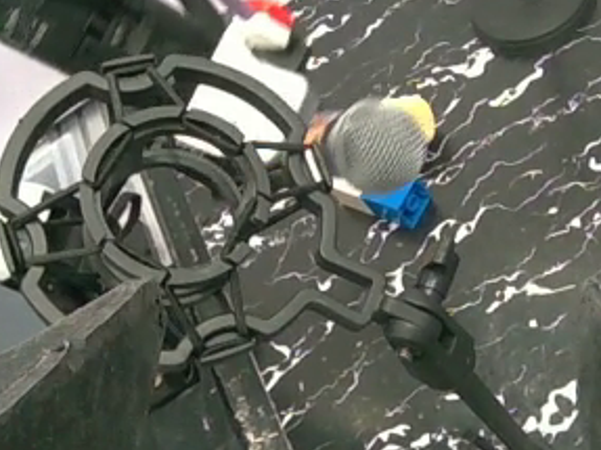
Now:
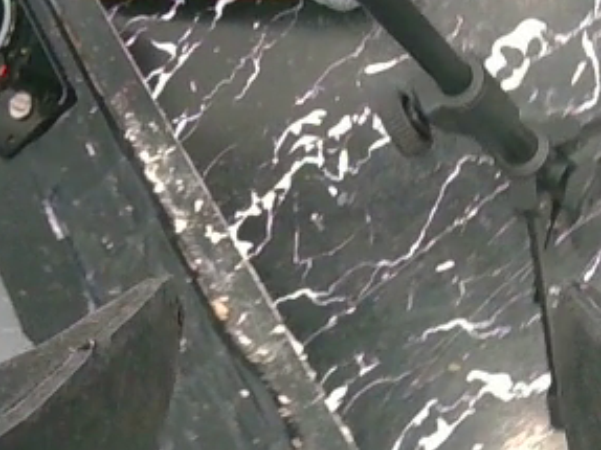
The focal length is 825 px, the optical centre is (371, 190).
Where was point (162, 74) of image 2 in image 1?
[276, 371]
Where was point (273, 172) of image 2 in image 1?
out of view
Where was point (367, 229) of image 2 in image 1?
out of view
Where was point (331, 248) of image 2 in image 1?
out of view
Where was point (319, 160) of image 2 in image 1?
out of view
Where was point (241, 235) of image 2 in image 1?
out of view
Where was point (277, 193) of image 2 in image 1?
out of view
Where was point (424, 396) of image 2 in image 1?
out of view
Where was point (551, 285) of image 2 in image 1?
out of view
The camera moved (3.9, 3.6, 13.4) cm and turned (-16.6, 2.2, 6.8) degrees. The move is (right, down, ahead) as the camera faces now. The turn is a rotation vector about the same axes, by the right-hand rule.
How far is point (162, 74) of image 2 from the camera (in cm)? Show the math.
In image 1: (276, 371)
Lens distortion: small
Corrected for the turn = (276, 371) rotated by (16.6, -2.2, -6.8) degrees = (254, 141)
Disparity in x = 254 - 162 = 92 px
Pixels from centre = 254 - 371 = -117 px
Depth = (focal length × move right - pixels from centre × move ahead) / disparity = (825 × 3.9 - (-117) × 13.4) / 92 = (3217.5 - (-1567.8)) / 92 = 4785.3 / 92 = 52.0 cm
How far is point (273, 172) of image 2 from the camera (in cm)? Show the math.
In image 1: out of view, so can't triangulate
Depth by eye ≈ 46.4 cm
